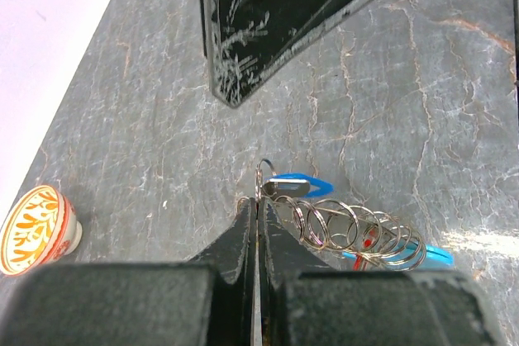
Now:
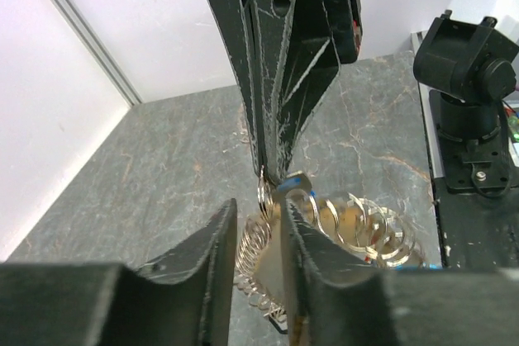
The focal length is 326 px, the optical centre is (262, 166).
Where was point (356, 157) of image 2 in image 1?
[407, 24]
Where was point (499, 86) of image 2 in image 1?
moved
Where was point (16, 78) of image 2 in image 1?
out of view
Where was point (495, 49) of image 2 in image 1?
moved
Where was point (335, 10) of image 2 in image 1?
moved
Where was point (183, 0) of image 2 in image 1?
out of view
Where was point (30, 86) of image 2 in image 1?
out of view
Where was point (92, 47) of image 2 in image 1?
out of view
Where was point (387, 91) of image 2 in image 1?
out of view
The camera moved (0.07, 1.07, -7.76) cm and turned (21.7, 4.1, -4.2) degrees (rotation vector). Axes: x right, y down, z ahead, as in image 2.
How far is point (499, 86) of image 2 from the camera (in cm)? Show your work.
Match in image 1: it moved, so can't triangulate
Depth by eye ≈ 31.8 cm
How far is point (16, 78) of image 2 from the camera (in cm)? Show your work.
Match in image 1: out of view, so can't triangulate
Depth by eye ≈ 65.0 cm
